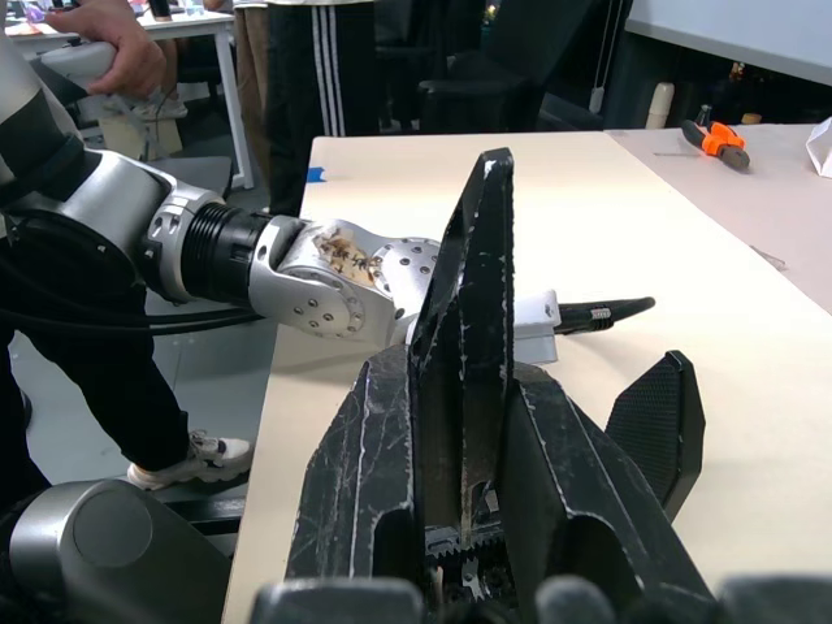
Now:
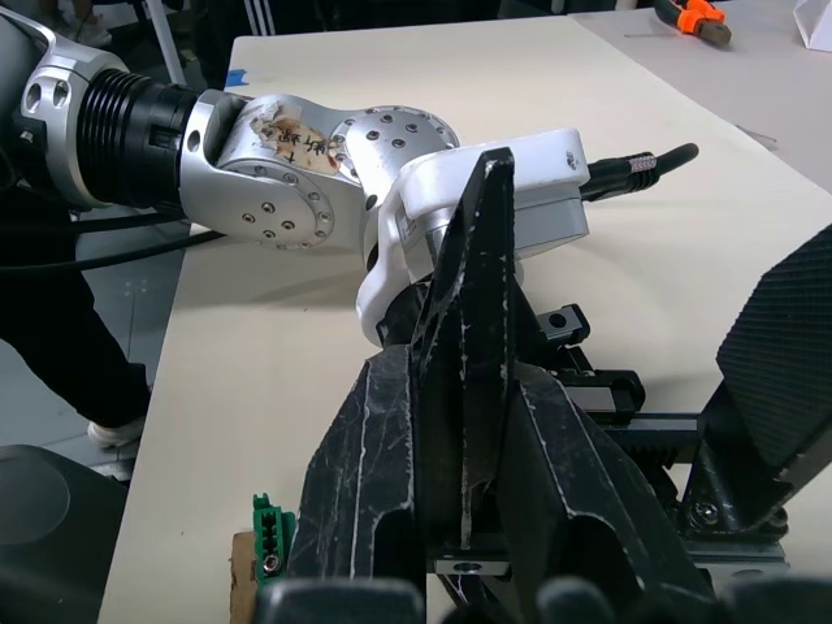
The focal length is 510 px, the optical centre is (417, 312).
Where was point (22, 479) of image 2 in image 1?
[117, 510]
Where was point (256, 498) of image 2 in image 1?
hidden
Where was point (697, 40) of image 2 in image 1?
[719, 162]
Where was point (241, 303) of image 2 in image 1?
[324, 378]
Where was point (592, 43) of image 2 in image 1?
[624, 160]
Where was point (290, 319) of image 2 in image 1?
hidden
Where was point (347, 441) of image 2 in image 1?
on the gripper
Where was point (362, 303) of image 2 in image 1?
hidden
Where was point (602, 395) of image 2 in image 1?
hidden
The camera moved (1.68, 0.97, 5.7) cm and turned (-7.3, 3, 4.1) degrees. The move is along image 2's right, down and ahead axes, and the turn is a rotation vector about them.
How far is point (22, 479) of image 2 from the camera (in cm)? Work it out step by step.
Same point in image 1: (117, 510)
Lens distortion: small
With the camera's turn undone = (117, 510) rotated by (7.3, -3, -4.1) degrees = (107, 465)
Parallax in x = 107 - 22 = 85 px
Pixels from centre = 107 - 417 = -310 px
Depth = (focal length * move right - pixels from centre * move ahead) / parallax = (510 * 1.68 - (-310) * 5.7) / 85 = (856.8 - (-1767)) / 85 = 2623.8 / 85 = 30.9 cm
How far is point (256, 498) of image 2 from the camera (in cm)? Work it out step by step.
Same point in image 1: hidden, so can't triangulate
Depth by eye ~ 14.9 cm
